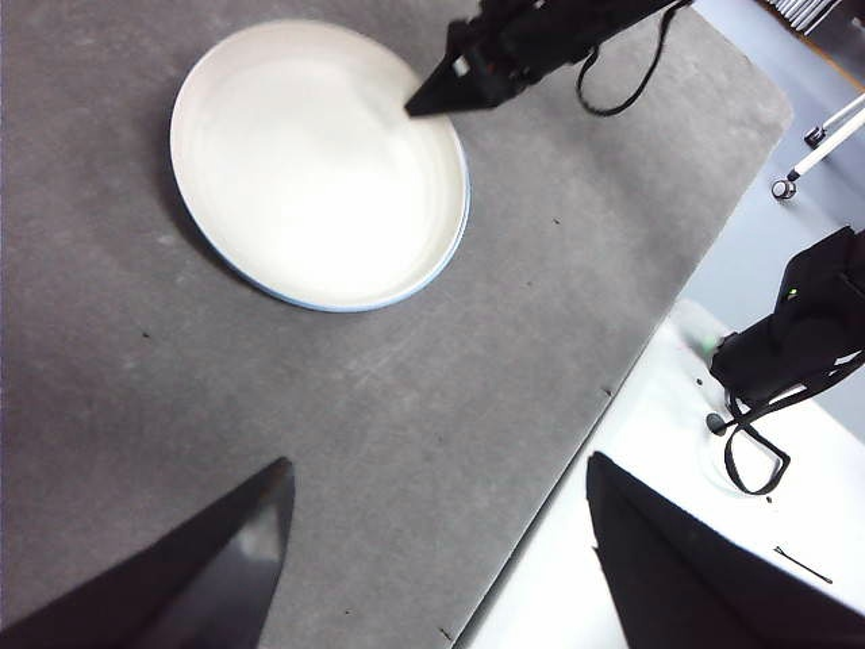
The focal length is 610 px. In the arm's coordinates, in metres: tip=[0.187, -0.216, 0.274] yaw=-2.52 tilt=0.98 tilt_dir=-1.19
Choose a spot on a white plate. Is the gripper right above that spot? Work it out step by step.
White plate: at (312, 162)
Spot straight below the gripper: (288, 631)
Offset right in the image: about -0.026 m (as if seen from straight overhead; perspective puts the point's pixel right of the landing spot)
Offset up in the image: about 0.320 m
Image right, in the arm's axes = (cos(yaw), sin(yaw)) = (cos(-2.52), sin(-2.52)) = (-0.813, -0.582)
Image up, in the arm's axes = (-sin(yaw), cos(yaw)) = (0.582, -0.813)
Move = offset right * image right + offset up * image up = -0.026 * (-0.813, -0.582) + 0.320 * (0.582, -0.813) = (0.207, -0.245) m
Goal = tip + move = (0.187, -0.216) + (0.207, -0.245) = (0.394, -0.461) m
Length of the move = sqrt(0.207^2 + (-0.245)^2) = 0.321 m
Lined up (within 0.02 m)? 0.321 >= 0.02, so no
